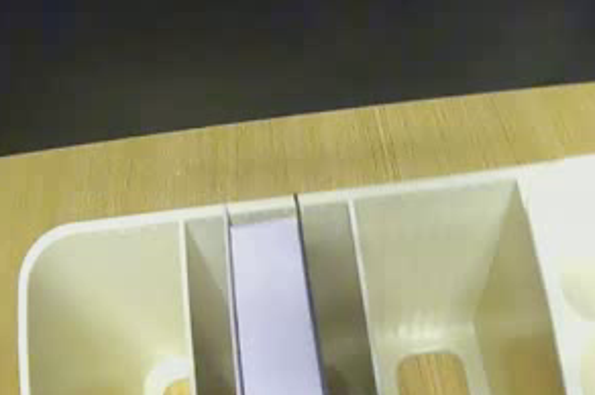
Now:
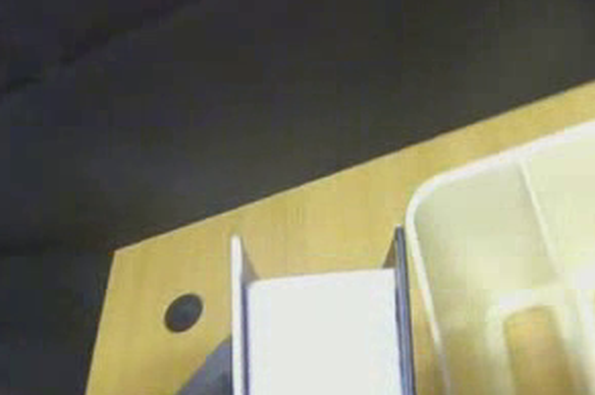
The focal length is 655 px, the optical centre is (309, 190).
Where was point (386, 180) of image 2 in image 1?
[81, 173]
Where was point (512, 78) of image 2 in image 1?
[243, 84]
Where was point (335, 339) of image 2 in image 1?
moved
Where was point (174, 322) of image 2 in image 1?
out of view
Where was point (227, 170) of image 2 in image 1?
out of view
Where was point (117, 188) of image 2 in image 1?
out of view
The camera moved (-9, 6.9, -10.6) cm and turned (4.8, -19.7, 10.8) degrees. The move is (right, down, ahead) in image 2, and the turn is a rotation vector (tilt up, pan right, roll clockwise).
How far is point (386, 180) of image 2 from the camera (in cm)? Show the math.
Same point in image 1: (81, 173)
Lens distortion: too large to triangulate
Depth by eye: about 72.2 cm
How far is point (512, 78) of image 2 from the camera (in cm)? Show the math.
Same point in image 1: (243, 84)
Lens distortion: too large to triangulate
Depth by eye: about 63.0 cm
